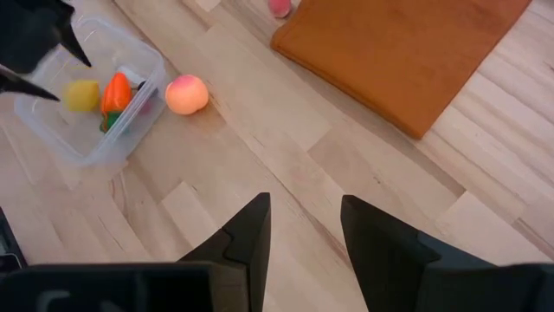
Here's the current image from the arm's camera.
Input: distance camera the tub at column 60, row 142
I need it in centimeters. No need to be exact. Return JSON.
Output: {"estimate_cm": 35}
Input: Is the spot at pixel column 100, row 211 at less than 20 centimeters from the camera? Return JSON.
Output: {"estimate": false}
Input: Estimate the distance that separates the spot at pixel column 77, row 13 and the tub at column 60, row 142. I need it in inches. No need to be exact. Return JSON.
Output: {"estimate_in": 11}
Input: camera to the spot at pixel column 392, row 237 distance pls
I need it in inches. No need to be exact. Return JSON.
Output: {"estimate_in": 3}
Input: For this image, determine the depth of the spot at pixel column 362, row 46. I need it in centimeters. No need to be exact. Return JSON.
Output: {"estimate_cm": 36}
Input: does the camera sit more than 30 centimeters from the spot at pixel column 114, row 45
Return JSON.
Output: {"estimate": true}
